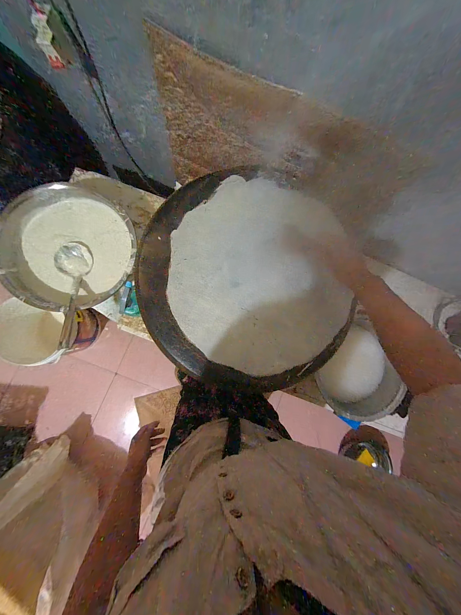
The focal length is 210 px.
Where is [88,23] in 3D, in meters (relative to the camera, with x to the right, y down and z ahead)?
(-0.343, -0.686, 0.513)

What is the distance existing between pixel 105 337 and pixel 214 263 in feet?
3.542

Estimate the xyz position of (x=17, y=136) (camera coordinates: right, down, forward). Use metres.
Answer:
(-0.610, -0.489, 0.609)

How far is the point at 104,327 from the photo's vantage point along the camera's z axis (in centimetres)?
126.1

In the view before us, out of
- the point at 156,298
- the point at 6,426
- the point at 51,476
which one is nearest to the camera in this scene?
the point at 156,298

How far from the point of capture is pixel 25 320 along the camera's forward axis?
1.018 m

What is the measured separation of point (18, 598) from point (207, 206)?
140.2cm

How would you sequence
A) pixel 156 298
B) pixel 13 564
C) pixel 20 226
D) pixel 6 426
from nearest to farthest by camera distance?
pixel 156 298, pixel 20 226, pixel 13 564, pixel 6 426

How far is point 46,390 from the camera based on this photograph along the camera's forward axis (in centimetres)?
121.6

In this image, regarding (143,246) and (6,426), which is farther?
(6,426)

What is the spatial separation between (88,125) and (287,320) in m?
0.884

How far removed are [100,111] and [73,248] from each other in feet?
1.459

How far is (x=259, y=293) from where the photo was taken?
0.514 m

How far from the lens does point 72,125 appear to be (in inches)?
26.98

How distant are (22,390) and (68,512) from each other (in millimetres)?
671

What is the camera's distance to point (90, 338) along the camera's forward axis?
47.46 inches

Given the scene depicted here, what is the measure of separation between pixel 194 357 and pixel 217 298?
0.144 metres

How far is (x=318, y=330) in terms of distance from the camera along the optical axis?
52.8cm

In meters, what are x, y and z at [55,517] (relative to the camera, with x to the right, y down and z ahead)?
(-0.730, 0.877, 0.889)

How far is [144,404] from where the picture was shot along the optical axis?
4.087 ft

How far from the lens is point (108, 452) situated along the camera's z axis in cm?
115.5

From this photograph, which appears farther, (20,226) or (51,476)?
(51,476)

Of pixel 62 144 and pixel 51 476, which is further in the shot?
pixel 51 476
